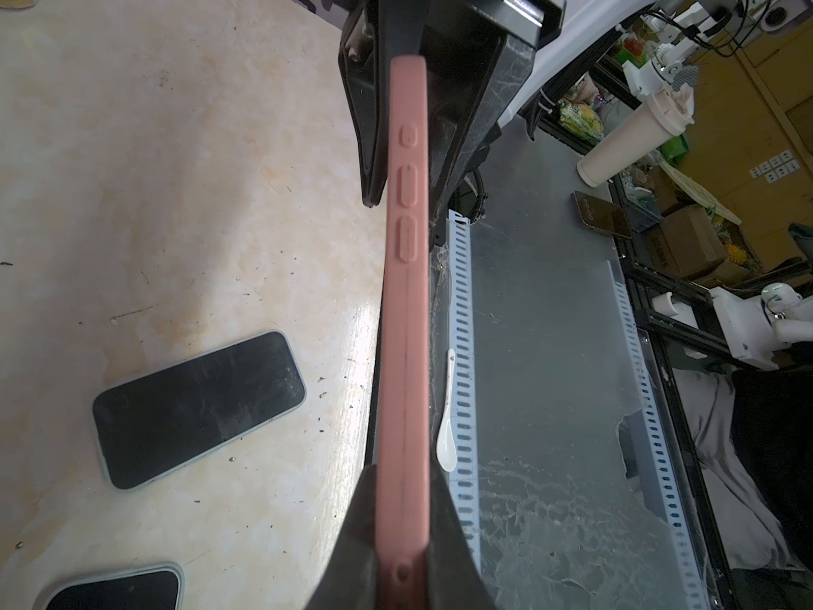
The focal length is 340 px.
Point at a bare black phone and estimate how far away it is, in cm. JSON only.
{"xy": [165, 418], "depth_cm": 26.8}
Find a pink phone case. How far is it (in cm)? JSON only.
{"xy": [402, 416], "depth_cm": 7.2}
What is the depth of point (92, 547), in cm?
23.1
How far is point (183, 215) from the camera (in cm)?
34.1
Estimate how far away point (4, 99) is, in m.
0.308
